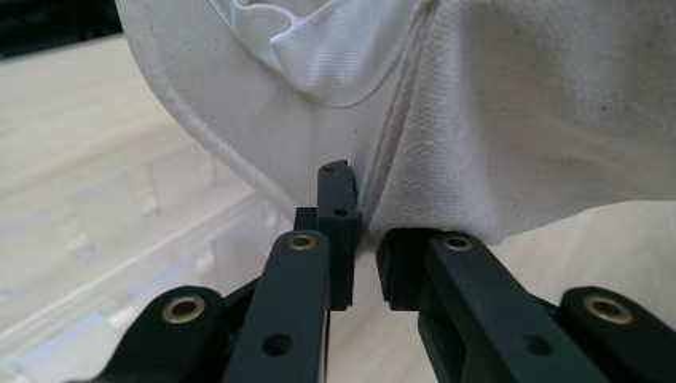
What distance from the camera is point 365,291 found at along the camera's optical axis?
0.738 ft

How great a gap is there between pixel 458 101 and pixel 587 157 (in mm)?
32

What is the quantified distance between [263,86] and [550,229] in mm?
255

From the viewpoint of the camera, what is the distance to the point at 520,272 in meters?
0.248

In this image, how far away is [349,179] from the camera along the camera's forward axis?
0.347 ft

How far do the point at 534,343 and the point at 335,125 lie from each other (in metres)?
0.091

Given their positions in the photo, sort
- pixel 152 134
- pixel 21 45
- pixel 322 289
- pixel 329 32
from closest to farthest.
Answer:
1. pixel 322 289
2. pixel 329 32
3. pixel 152 134
4. pixel 21 45

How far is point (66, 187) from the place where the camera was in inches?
9.74

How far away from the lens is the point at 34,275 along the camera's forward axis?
0.570 ft

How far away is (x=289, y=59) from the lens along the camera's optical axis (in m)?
0.127

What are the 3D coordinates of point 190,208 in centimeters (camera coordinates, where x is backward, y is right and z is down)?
(-22.6, -9.7, 1.1)

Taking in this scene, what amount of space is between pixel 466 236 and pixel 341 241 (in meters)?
0.029

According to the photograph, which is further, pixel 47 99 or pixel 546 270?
pixel 47 99

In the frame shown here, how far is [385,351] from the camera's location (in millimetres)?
202

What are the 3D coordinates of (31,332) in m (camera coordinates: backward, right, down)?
(-0.183, -0.163, 0.075)

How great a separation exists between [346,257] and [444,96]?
4.3 centimetres

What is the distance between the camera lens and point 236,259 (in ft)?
0.742

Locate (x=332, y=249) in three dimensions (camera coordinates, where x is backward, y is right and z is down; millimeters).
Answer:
(-85, -1, 14)

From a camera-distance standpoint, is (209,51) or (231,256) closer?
(209,51)

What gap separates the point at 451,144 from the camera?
7.1 centimetres

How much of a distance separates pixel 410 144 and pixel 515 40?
2.6 cm

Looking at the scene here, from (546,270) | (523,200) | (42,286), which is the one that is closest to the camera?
(523,200)
